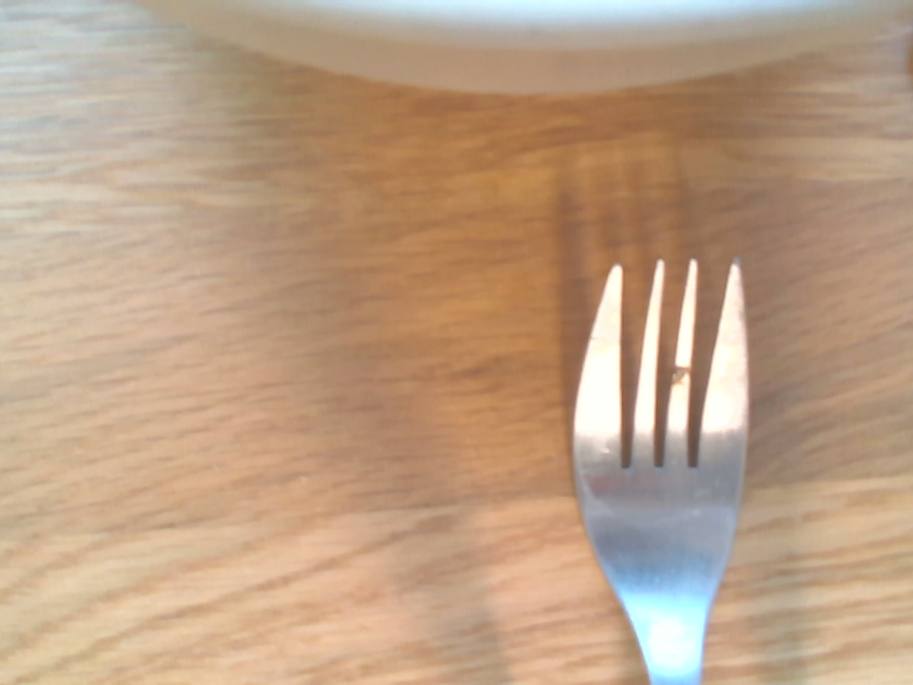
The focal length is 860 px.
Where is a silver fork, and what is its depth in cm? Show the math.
Pixel: (661, 514)
Edge pixels: (575, 472), (742, 472)
Size in the image = 742 - 575 = 167 px
Physical size ≈ 2.7 cm
Depth = focal length × physical size / size in the image = 860 × 2.7 / 167 = 13.9 cm
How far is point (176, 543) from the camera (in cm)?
13.9
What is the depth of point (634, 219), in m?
0.14
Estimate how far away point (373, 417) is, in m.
0.14
